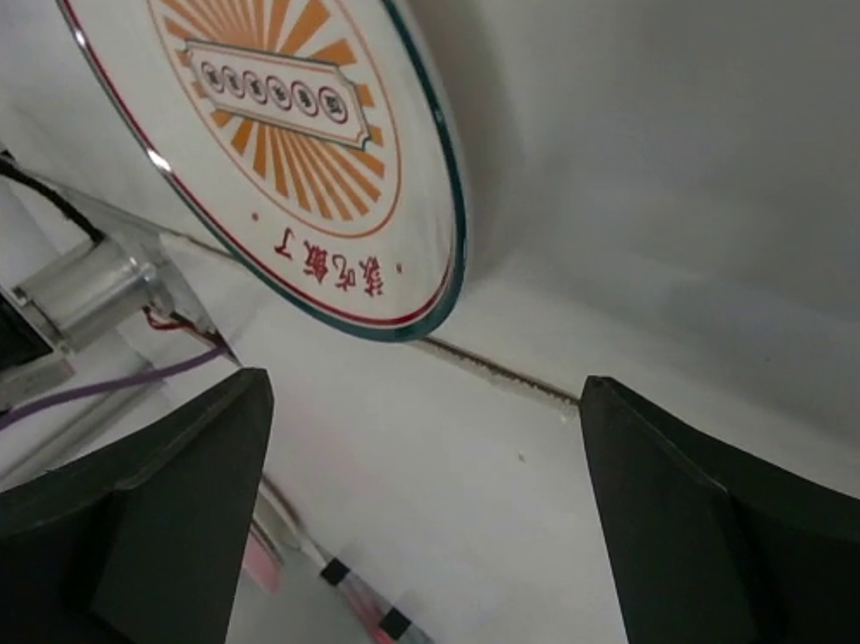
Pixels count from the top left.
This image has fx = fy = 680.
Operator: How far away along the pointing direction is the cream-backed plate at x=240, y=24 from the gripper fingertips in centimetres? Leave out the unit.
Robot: 12.3
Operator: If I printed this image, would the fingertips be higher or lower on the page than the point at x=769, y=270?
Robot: lower
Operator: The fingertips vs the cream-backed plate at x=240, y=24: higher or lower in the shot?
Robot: lower
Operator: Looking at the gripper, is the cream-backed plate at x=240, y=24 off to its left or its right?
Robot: left
